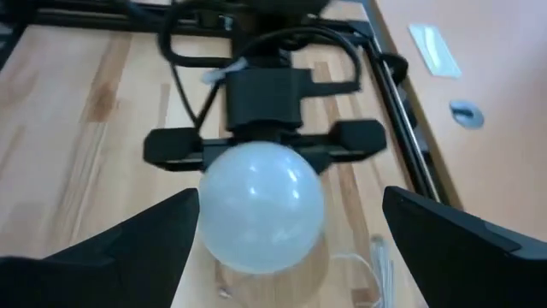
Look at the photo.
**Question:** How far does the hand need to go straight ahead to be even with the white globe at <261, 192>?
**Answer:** 17mm from the fingertips.

